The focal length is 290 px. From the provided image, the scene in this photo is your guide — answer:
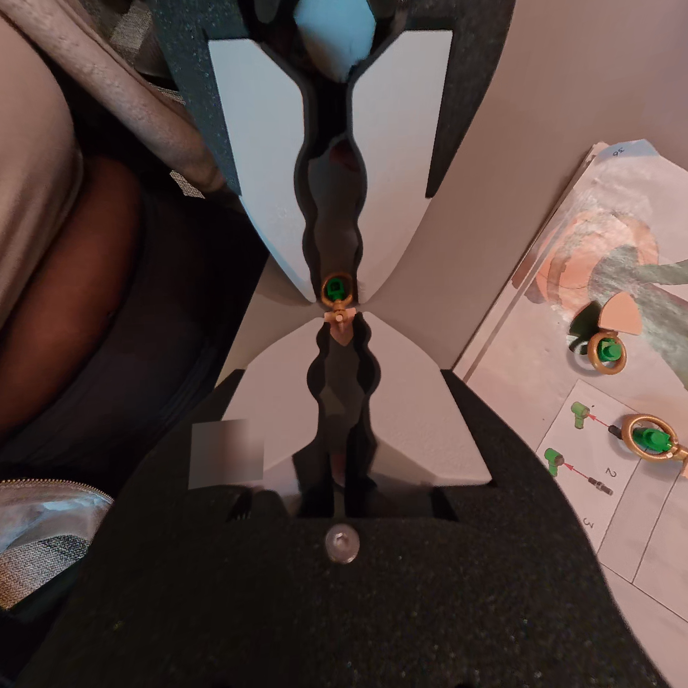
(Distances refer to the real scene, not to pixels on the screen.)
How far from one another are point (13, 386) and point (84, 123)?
183mm

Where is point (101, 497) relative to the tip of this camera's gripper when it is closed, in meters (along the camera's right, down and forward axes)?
(-0.179, 0.125, 0.072)

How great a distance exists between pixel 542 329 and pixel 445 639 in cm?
13.3

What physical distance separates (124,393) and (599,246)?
0.310 meters

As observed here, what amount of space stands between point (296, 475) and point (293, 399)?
2.1 centimetres

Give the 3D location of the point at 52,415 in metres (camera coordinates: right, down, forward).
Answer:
(-0.200, 0.049, 0.198)

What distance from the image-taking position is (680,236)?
0.438 ft

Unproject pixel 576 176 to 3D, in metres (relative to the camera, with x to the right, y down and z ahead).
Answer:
(0.112, -0.081, 0.140)

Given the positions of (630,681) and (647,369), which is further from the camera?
(647,369)

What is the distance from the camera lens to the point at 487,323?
0.138 metres

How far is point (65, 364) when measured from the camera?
0.184 meters

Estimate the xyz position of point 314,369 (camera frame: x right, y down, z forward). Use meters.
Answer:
(-0.010, 0.009, 0.098)

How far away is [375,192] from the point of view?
101mm

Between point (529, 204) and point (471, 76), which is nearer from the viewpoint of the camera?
point (471, 76)

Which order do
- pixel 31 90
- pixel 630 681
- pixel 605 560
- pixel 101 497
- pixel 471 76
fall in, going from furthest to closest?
pixel 101 497, pixel 31 90, pixel 605 560, pixel 471 76, pixel 630 681

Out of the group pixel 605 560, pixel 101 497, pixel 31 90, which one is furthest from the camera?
pixel 101 497

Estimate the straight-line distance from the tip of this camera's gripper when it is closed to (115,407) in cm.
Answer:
19.7

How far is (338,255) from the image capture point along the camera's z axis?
151mm

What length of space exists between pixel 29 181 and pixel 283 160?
5.97 inches

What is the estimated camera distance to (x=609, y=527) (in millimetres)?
121

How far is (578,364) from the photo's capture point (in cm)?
13.1

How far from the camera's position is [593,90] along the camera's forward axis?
0.487 ft

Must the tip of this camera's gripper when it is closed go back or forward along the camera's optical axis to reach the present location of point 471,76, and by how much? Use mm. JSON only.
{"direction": "back", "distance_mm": 64}

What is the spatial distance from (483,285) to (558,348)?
4.4 cm

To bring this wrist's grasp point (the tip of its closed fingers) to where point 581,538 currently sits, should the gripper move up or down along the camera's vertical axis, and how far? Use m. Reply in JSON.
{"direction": "down", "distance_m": 0.047}

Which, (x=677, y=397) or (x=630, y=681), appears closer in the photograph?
(x=630, y=681)

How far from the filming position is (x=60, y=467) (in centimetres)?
23.1
